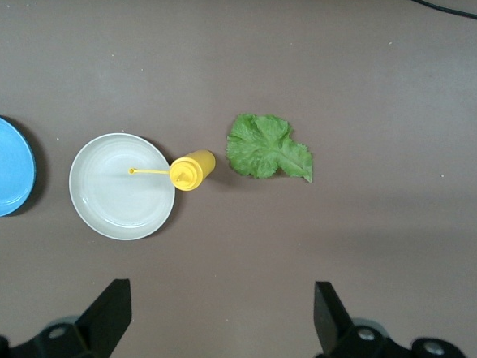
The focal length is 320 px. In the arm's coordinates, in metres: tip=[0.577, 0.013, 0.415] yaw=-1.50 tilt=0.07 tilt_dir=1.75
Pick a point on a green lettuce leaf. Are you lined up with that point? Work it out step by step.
Green lettuce leaf: at (261, 146)
Where the gripper would land: (253, 178)
Gap right in the picture ≈ 0.015 m
Gap up in the picture ≈ 0.060 m
Picture right, in the arm's axes = (cos(yaw), sin(yaw)) = (cos(-1.50), sin(-1.50)) = (0.071, -0.997)
Picture up, in the arm's axes = (-sin(yaw), cos(yaw)) = (0.997, 0.071)
Move = gap right × picture right + gap up × picture up = 0.015 × (0.071, -0.997) + 0.060 × (0.997, 0.071) = (0.061, -0.011) m
New position = tip + move = (0.577, 0.013) + (0.061, -0.011) = (0.638, 0.002) m
Length of the move = √(0.061² + (-0.011)²) = 0.062 m
Lined up (within 0.02 m)? 0.062 ≥ 0.02, so no
